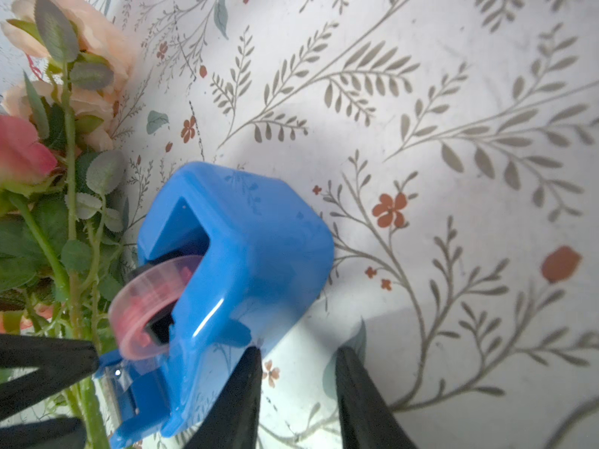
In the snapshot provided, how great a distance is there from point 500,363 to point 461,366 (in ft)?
0.034

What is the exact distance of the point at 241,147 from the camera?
14.1 centimetres

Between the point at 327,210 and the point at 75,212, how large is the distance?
18.3 centimetres

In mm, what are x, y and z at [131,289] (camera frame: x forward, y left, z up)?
(81, 54, -20)

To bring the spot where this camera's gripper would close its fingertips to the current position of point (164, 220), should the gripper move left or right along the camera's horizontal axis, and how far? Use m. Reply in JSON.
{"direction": "left", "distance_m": 0.047}

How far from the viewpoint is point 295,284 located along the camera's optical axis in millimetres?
91

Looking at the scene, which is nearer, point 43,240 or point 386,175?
point 386,175

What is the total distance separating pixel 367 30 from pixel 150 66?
18.8 centimetres

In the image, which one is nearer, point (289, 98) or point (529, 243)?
point (529, 243)

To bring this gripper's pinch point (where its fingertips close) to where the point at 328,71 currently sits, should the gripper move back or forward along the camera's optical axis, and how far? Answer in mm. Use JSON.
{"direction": "forward", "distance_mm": 18}

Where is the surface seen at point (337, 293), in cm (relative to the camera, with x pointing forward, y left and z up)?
(10.4, -1.5, -2.6)

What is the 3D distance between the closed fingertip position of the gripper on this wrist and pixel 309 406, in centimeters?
2.5

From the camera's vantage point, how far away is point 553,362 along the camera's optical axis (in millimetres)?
69

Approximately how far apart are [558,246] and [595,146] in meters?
0.027

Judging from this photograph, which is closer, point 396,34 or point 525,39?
point 525,39

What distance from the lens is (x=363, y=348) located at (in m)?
0.097

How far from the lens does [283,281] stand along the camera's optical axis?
3.32 inches

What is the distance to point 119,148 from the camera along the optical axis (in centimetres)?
22.4

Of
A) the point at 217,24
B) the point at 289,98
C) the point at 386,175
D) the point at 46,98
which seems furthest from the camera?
the point at 46,98

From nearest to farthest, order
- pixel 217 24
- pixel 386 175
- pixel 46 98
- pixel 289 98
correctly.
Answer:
pixel 386 175
pixel 289 98
pixel 217 24
pixel 46 98

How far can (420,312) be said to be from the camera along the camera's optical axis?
0.087 metres

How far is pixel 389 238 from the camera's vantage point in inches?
3.72

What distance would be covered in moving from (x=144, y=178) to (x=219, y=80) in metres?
0.097

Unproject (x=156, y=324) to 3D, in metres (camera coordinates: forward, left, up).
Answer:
(0.087, 0.049, -0.032)

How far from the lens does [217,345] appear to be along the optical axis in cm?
8.2

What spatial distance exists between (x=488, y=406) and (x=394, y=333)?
0.100 feet

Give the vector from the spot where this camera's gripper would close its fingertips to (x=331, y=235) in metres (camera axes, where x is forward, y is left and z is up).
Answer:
(0.011, -0.013, 0.044)
